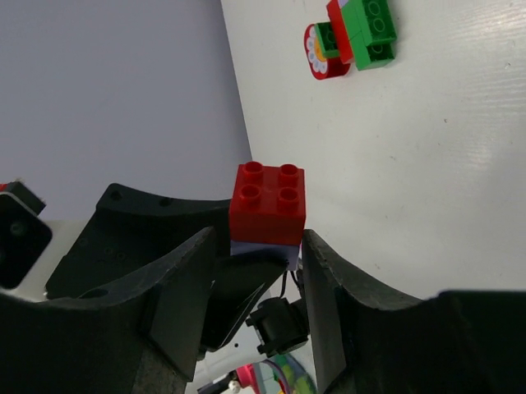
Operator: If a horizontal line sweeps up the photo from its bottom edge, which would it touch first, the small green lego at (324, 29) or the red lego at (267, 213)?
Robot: the red lego
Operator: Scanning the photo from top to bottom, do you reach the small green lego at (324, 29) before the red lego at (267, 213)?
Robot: yes
